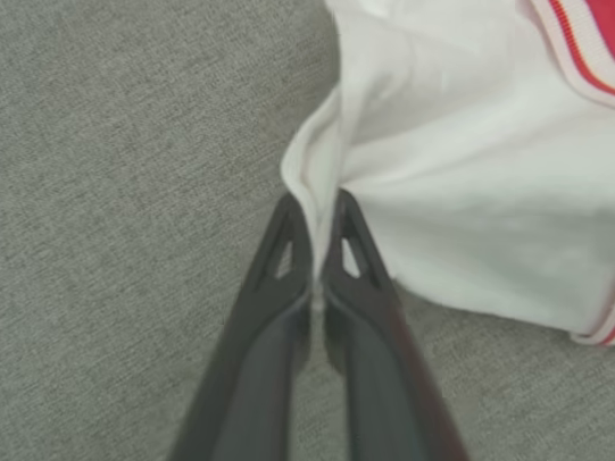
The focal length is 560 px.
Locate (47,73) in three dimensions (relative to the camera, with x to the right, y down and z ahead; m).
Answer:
(-0.089, -0.054, 0.183)

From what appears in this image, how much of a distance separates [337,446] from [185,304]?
2.38 inches

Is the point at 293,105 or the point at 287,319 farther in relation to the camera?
the point at 293,105

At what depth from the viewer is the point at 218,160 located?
0.18 meters

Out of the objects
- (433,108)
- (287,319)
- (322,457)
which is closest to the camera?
(287,319)

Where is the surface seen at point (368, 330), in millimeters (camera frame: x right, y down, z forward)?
(8, 14, 78)

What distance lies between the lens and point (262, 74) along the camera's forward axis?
6.98 inches

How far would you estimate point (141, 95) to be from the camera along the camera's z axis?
7.07 inches

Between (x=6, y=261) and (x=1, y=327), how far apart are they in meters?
0.02

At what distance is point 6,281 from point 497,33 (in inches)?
6.64

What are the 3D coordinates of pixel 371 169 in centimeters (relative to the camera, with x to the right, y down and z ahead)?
(1.5, -1.5, 13.2)

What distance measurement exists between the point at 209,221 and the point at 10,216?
67 mm

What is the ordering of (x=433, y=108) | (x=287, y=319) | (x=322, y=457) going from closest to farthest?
(x=287, y=319), (x=433, y=108), (x=322, y=457)

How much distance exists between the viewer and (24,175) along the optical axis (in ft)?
0.59

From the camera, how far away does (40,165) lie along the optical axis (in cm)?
18.0

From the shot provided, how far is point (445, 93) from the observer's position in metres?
0.14

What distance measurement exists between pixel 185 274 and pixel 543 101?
0.379ft

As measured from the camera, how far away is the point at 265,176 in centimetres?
17.4

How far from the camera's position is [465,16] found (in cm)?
15.3

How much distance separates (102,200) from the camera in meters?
0.18

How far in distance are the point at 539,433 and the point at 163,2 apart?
0.18 m

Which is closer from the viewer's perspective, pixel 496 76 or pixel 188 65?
pixel 496 76
